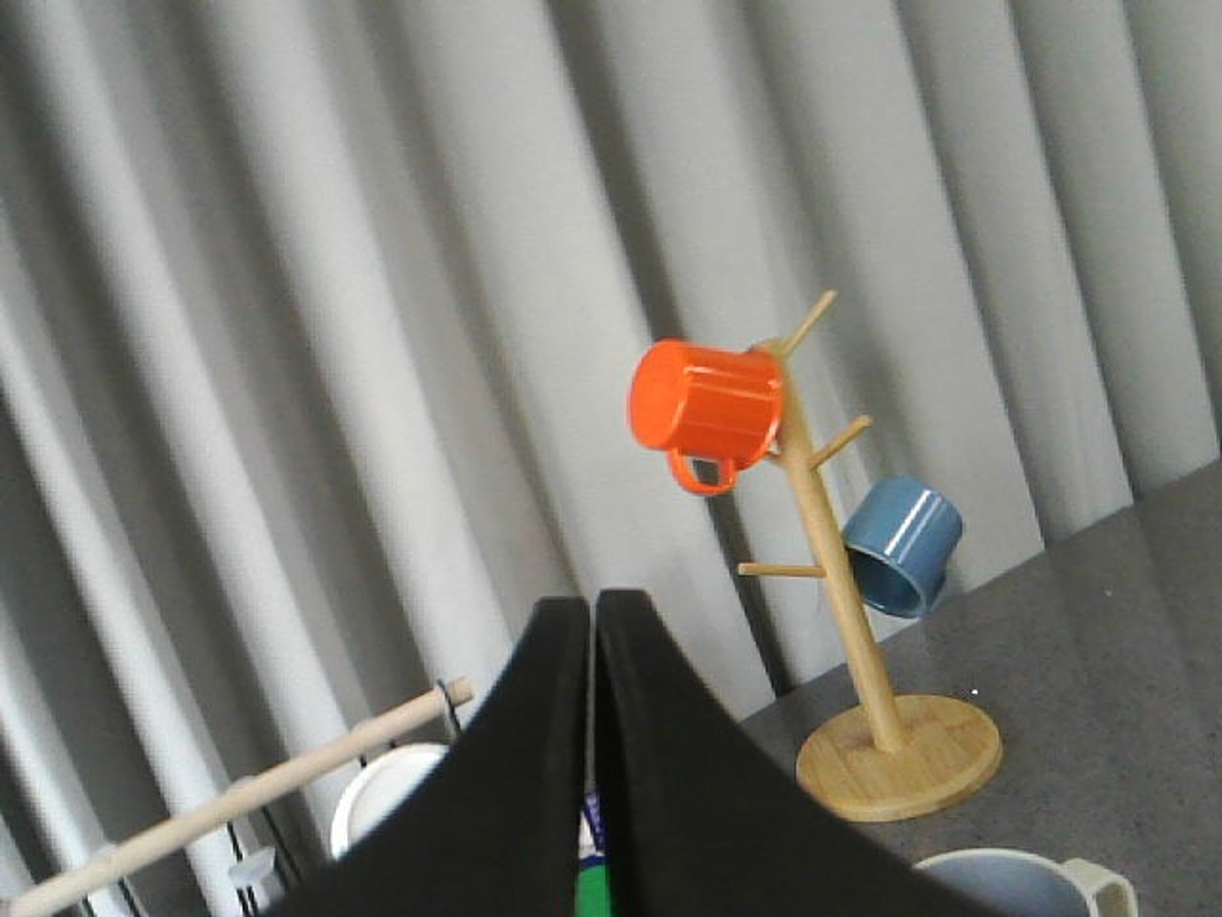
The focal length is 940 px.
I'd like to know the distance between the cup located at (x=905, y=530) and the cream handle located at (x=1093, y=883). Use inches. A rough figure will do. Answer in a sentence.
The Euclidean distance from the cup located at (x=905, y=530) to the cream handle located at (x=1093, y=883) measures 11 inches.
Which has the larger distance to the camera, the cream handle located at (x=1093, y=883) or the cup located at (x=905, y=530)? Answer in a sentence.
Of the two, the cream handle located at (x=1093, y=883) and the cup located at (x=905, y=530), the farther is the cup.
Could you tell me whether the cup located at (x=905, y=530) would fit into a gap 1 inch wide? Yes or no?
No
